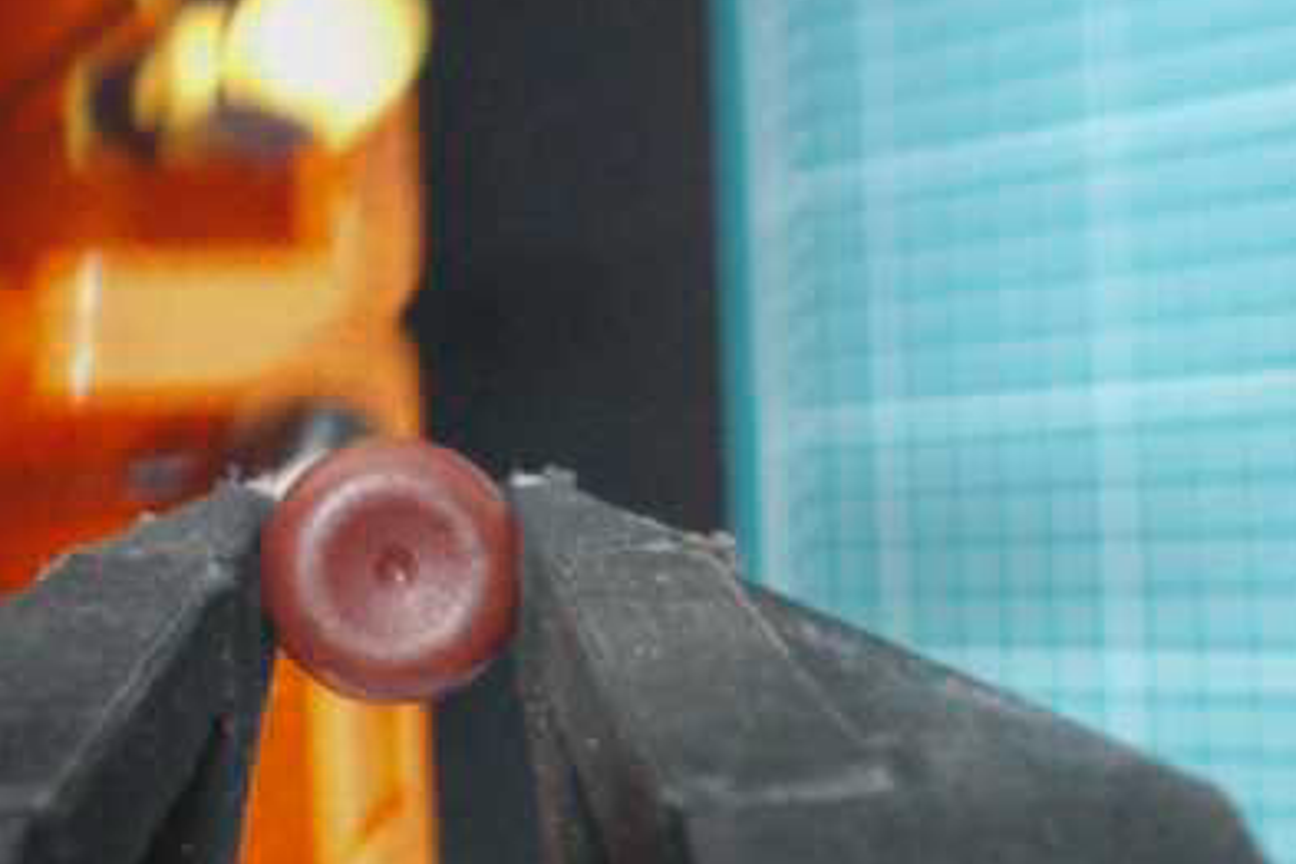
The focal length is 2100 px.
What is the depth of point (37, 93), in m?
0.422
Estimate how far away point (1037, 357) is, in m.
0.412
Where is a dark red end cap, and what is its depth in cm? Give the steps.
Pixel: (387, 568)
Endpoints: (390, 443), (390, 704)
Span in the image = 704 − 443 = 261 px
True span ≈ 1.8 cm
Distance from the camera = focal length × true span / span in the image = 2100 × 1.8 / 261 = 14.5 cm
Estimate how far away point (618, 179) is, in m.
0.488
